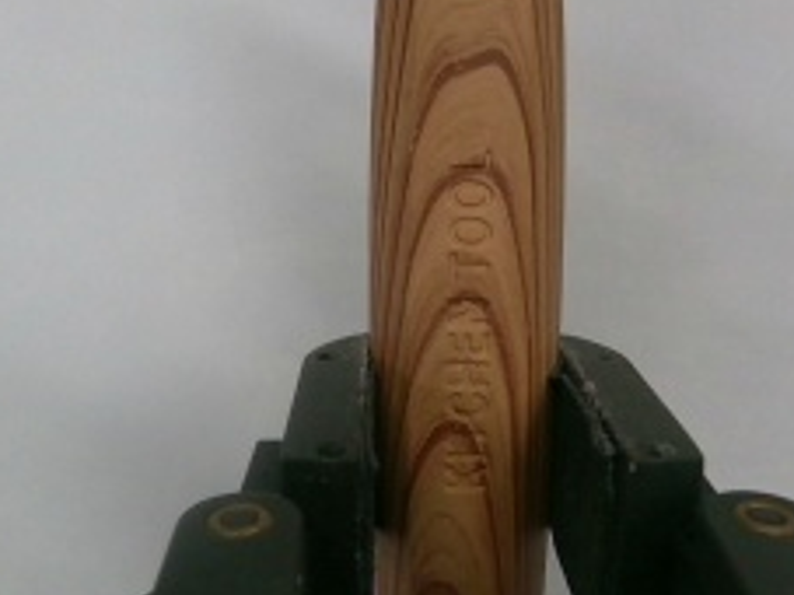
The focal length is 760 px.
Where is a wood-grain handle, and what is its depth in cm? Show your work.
Pixel: (466, 309)
Edge pixels: (376, 365), (554, 365)
Apparent span = 554 - 376 = 178 px
Actual span ~ 2.2 cm
Depth = focal length * actual span / apparent span = 760 * 2.2 / 178 = 9.4 cm
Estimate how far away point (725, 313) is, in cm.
14.2
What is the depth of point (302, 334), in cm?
14.0
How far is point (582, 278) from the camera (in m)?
0.142
